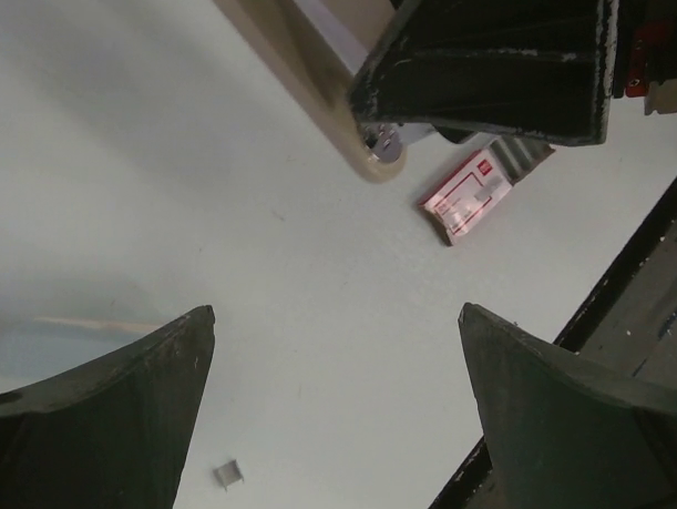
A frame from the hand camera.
- camera to the spot at [366, 227] distance pls
- 312 mm.
- Report the depth value at the spot at [512, 85].
- 121 mm.
- the depth at the spot at [517, 337]?
- 110 mm.
